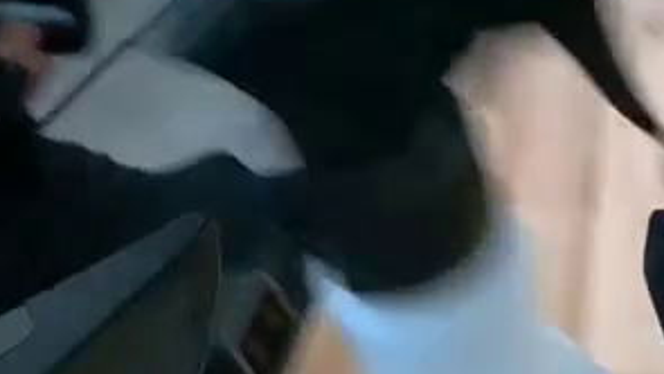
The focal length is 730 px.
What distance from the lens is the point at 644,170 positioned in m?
0.404

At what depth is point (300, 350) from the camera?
0.380m

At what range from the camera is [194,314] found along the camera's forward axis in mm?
93

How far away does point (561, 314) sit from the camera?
348 millimetres

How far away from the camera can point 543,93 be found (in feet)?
1.627

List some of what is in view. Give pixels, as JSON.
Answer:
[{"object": "small clear spray bottle", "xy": [446, 345]}]

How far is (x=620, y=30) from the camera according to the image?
0.526m

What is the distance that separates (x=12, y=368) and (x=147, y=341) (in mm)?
18

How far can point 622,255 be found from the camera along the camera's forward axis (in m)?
0.362

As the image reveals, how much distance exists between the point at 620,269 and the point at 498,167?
112 mm

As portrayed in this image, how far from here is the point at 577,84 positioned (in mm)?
490

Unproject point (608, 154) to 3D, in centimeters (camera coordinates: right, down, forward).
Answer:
(16.5, -2.0, 42.4)

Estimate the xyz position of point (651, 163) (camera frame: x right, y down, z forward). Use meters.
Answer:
(0.183, -0.014, 0.407)
